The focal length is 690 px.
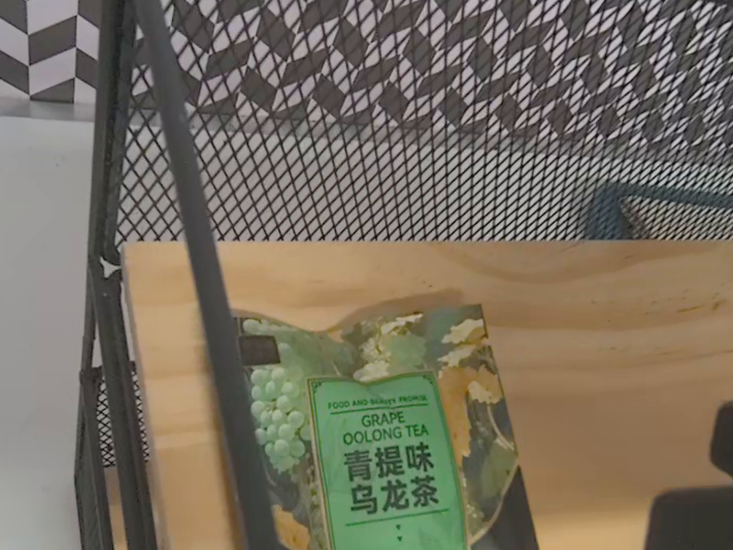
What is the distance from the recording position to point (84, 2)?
1.271ft

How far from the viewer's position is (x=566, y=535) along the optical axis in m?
0.195

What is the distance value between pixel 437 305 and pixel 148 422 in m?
0.093

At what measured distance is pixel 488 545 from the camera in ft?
0.595

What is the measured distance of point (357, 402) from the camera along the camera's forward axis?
0.183 meters

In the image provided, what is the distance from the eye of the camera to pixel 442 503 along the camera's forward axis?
18.1 centimetres

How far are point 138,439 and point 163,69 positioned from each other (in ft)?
0.311

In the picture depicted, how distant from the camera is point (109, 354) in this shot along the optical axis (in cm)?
16.8

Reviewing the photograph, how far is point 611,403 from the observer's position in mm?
226

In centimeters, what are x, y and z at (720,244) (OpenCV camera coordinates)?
(13.2, -0.9, 28.9)

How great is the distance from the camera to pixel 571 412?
0.710 feet

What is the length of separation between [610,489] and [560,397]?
2.8 centimetres

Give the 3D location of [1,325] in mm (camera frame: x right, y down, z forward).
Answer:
(-184, 24, 324)

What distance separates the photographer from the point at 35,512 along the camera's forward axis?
0.283 m

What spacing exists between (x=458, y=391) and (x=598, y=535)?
5.4 centimetres

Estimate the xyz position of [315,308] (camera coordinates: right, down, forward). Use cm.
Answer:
(-1.5, 0.9, 19.3)
